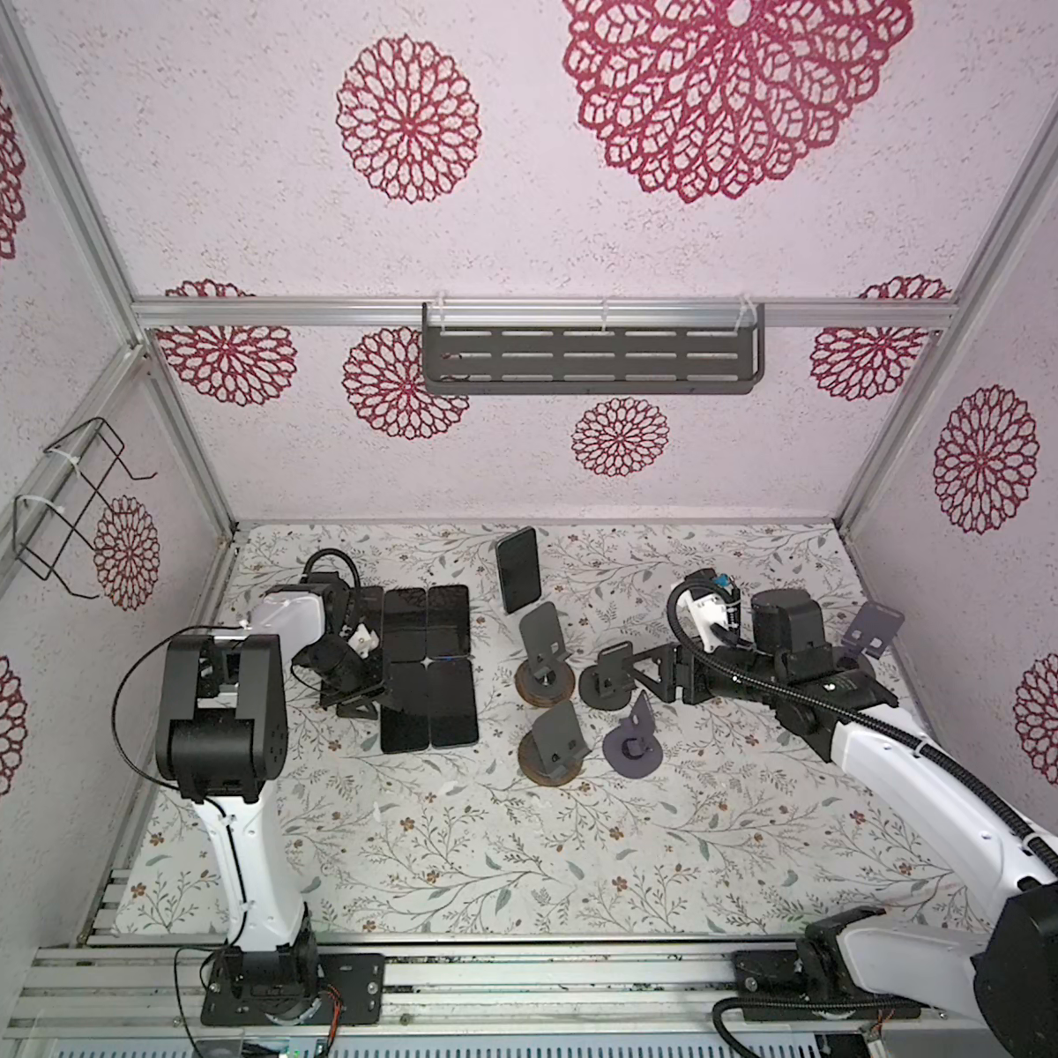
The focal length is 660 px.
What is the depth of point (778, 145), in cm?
80.7
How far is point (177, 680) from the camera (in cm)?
55.9
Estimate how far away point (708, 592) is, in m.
0.72
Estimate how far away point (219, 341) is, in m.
1.00
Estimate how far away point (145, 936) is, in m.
0.81
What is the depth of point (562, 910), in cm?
81.2
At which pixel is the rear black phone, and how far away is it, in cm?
(517, 557), 100.5 cm
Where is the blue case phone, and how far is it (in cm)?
(447, 616), 110.1 cm
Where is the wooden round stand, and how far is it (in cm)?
(553, 751), 87.5 cm
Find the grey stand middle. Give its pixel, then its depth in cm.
(608, 685), 96.3 cm
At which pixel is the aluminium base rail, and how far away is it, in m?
(69, 989), 0.767 m
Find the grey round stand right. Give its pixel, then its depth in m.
(869, 631), 0.982 m
